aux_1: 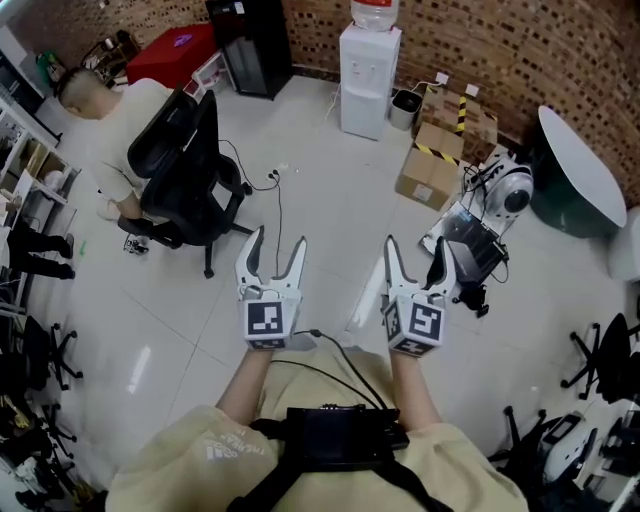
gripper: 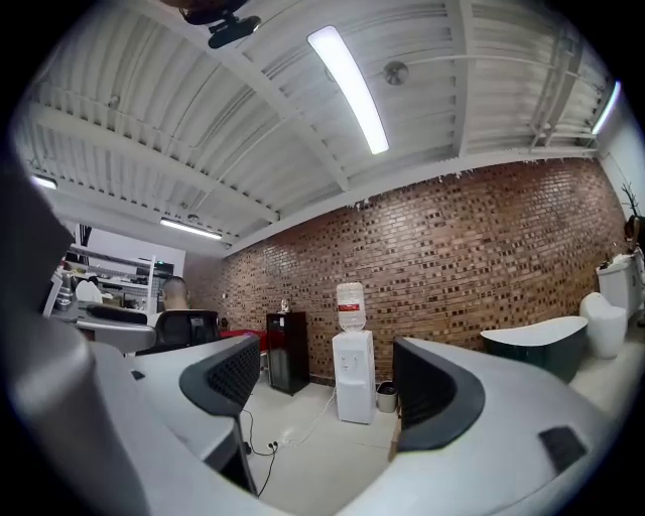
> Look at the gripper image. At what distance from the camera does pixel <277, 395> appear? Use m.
Around 1.5 m
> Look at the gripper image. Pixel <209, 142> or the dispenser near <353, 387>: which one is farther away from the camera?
Pixel <209, 142>
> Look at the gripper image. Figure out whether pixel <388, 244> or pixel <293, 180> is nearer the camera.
Pixel <388, 244>
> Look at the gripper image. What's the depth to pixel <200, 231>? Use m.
Around 2.4 m
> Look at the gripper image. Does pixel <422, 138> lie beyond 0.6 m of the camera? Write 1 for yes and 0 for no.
1
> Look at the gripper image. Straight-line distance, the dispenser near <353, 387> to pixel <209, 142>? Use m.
Around 2.9 m
